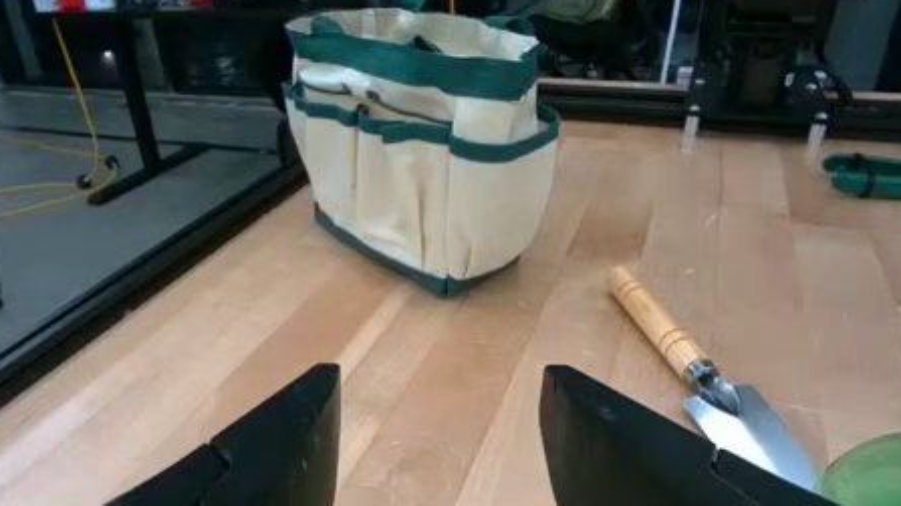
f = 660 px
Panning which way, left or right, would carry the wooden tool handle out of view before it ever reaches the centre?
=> left
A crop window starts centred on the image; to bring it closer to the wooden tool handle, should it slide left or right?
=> right
